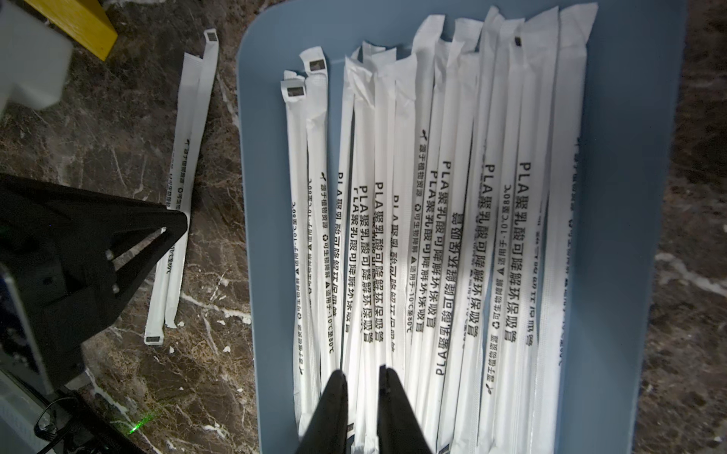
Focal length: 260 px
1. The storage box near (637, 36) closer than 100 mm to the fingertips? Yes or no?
no
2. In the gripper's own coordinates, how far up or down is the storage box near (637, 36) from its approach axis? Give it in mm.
108 up
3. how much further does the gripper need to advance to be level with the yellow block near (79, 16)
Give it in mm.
196
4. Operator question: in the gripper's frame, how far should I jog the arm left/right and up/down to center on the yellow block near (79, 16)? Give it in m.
0.231 to the left; 0.143 up
